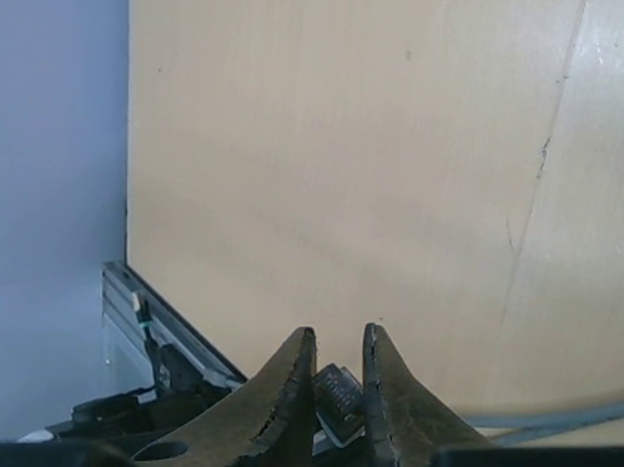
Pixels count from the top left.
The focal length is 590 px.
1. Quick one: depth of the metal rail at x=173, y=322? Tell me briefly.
Somewhere near 63.5 centimetres.
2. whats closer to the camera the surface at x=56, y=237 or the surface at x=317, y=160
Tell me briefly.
The surface at x=317, y=160 is closer.
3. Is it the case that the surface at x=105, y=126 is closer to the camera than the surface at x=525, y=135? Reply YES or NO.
NO
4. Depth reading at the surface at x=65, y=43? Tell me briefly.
Close to 65.9 centimetres.
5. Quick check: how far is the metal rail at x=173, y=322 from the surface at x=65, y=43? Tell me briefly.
Somewhere around 32.2 centimetres.
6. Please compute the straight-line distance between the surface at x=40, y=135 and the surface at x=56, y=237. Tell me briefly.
Approximately 12.5 centimetres.
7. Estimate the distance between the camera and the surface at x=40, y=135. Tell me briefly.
Close to 67.9 centimetres.
